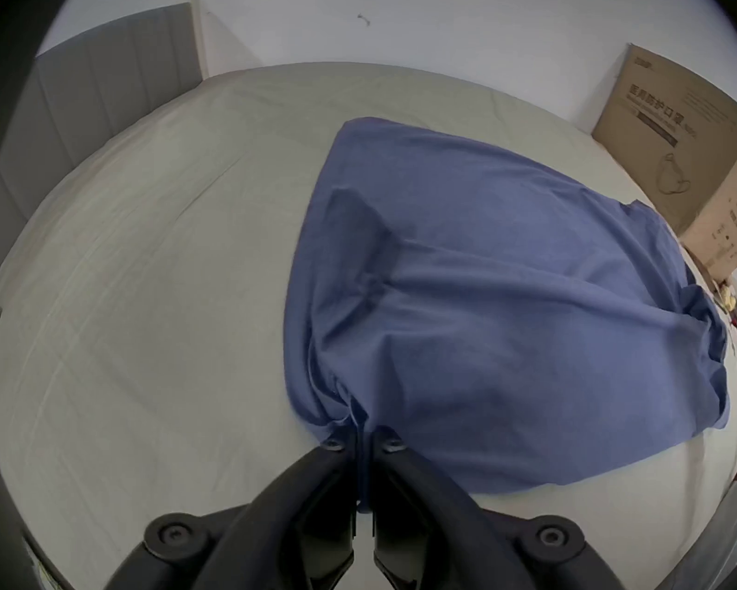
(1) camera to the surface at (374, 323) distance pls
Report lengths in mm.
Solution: 144 mm.
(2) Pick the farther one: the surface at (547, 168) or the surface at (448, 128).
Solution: The surface at (448, 128).
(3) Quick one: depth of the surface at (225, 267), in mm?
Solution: 155 mm.
